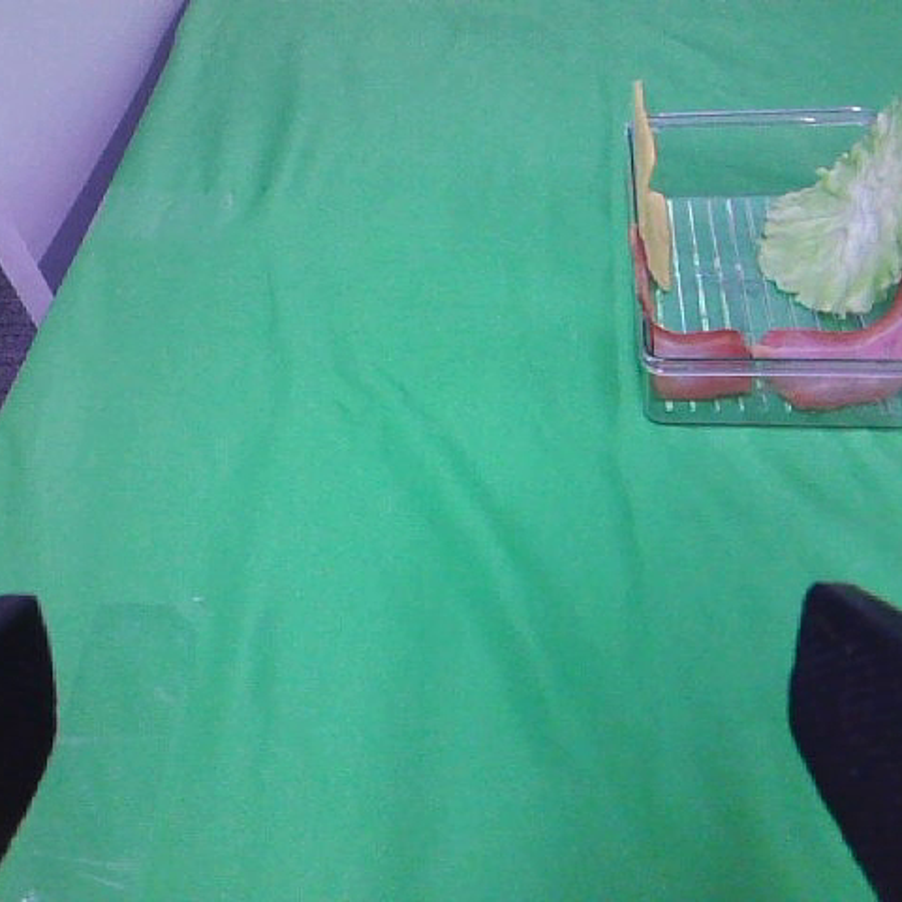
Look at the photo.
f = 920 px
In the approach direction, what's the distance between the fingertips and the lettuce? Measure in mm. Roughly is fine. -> 374 mm
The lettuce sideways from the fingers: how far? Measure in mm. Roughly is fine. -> 222 mm to the right
